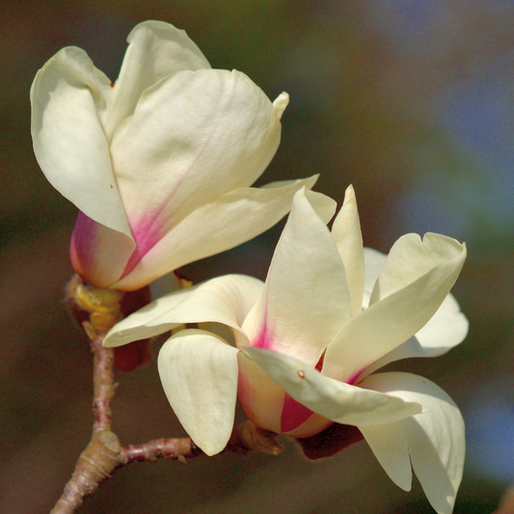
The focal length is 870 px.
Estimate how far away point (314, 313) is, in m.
0.293
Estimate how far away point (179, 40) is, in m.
0.361
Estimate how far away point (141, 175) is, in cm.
34.4
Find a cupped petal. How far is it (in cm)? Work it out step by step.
Pixel: (218, 228)
Endpoints: (116, 285), (316, 177)
Size in the image = sqrt((316 - 116)^2 + (285 - 177)^2) = 227 px
Actual size ≈ 9.1 cm
Depth = focal length * actual size / size in the image = 870 * 9.1 / 227 = 34.9 cm
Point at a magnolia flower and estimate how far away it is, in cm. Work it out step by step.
Pixel: (322, 346)
Endpoints: (120, 323), (461, 340)
Size in the image = sqrt((461 - 120)^2 + (340 - 323)^2) = 341 px
Actual size ≈ 11.8 cm
Depth = focal length * actual size / size in the image = 870 * 11.8 / 341 = 30.1 cm
